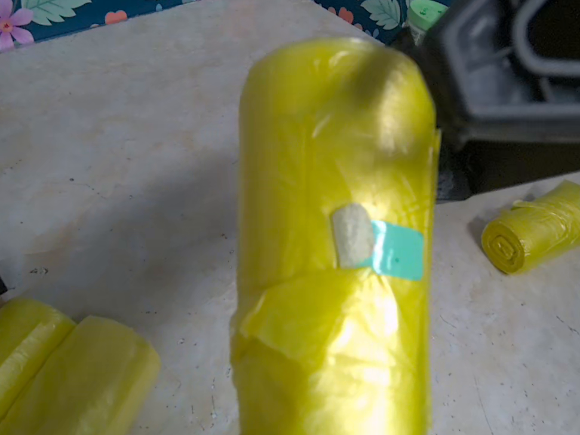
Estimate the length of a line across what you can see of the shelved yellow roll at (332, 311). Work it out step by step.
True size ~ 3.6 cm
Endpoints: (237, 308), (427, 315)
Size in pixels = sqrt((427 - 237)**2 + (315 - 308)**2) = 190 px
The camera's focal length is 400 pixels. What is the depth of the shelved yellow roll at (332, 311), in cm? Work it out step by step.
Depth = focal length * true size / size in pixels = 400 * 3.6 / 190 = 7.6 cm
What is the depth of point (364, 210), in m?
0.074
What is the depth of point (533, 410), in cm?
31.4
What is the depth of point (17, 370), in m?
0.215
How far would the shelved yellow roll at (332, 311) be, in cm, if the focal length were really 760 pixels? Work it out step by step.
Depth = focal length * true size / size in pixels = 760 * 3.6 / 190 = 14.4 cm
